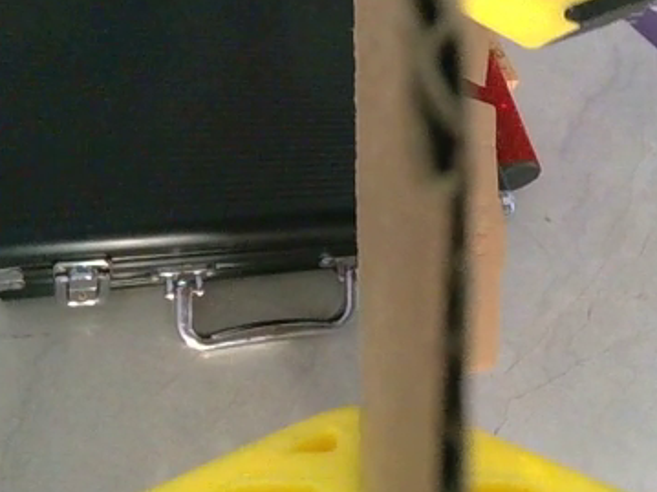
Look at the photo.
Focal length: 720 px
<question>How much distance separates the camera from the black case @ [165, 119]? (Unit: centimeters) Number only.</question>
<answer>38.5</answer>
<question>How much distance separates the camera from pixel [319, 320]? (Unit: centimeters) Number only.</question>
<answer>41.7</answer>
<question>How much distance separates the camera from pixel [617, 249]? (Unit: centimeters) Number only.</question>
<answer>51.6</answer>
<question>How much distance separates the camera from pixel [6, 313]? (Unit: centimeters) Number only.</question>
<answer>38.1</answer>
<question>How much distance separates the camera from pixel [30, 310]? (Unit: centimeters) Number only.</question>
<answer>38.6</answer>
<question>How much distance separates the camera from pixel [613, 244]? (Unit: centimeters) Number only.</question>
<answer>51.8</answer>
